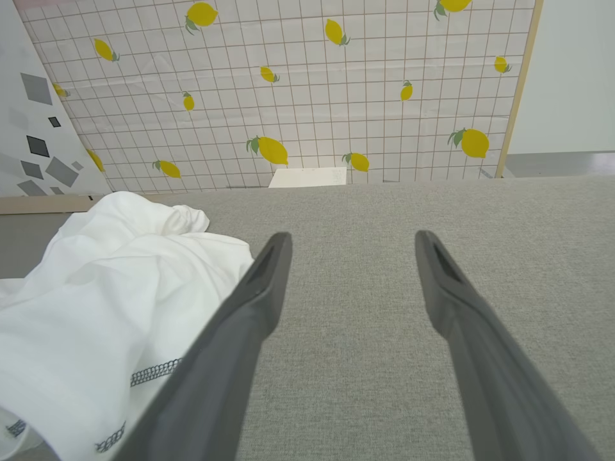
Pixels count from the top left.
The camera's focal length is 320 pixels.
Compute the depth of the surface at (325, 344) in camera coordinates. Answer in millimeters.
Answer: Around 238 mm.
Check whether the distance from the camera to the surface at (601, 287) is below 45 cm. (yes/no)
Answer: Yes
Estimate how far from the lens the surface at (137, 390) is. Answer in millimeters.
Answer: I'd estimate 209 mm.
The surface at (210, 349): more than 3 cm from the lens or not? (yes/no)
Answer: Yes
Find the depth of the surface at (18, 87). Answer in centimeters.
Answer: The depth is 87.9 cm.
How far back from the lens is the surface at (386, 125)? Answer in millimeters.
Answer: It's about 824 mm away.
